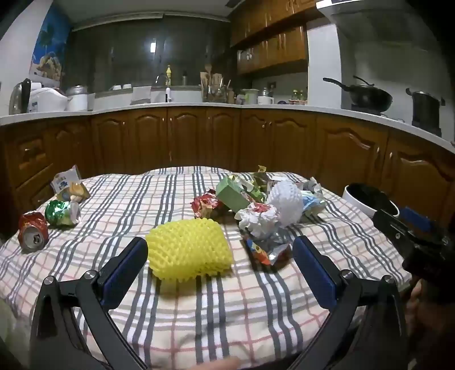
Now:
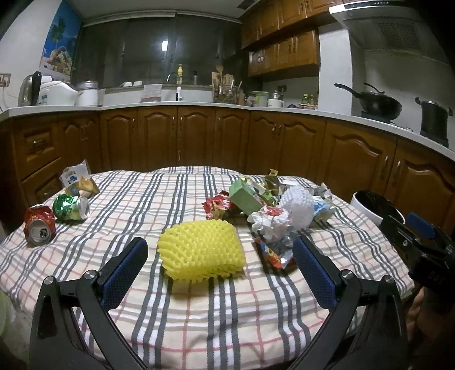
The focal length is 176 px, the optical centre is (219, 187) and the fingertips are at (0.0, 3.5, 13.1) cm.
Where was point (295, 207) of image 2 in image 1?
[284, 202]
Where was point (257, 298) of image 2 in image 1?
[245, 296]
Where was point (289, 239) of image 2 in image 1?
[278, 235]
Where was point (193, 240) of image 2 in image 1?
[178, 239]
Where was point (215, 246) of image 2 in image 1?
[200, 245]
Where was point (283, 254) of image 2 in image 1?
[272, 251]
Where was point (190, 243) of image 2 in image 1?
[174, 242]
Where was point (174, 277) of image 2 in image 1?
[160, 276]
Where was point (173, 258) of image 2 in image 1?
[158, 258]
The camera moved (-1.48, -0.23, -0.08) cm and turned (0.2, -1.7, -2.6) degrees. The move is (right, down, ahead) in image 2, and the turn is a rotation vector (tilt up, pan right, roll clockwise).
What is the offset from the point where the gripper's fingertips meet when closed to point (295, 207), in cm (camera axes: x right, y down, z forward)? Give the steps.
In image 1: (284, 202)
Lens distortion: small
With the camera's turn undone = (284, 202) rotated by (-0.2, 1.7, 2.6) degrees = (289, 206)
Parallax in x = 289 - 295 = -6 px, too small to triangulate
Estimated depth ≈ 28.4 cm
Right of the camera ≈ 13.4 cm
Down from the camera ≈ 3.5 cm
From the fingertips = (right, down, depth) - fingertips = (13.4, 3.5, 28.4) - (0.0, 3.5, 13.1) = (13.4, 0.0, 15.3) cm
Is that point where the fingertips would close? no
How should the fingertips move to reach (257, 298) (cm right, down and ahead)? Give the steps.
In image 1: (245, 296)
Lens distortion: too large to triangulate
Estimated depth ≈ 17.2 cm
Right of the camera ≈ 4.5 cm
Down from the camera ≈ 13.0 cm
From the fingertips = (right, down, depth) - fingertips = (4.5, 13.0, 17.2) - (0.0, 3.5, 13.1) = (4.5, 9.5, 4.1) cm
Is that point where the fingertips would close? no
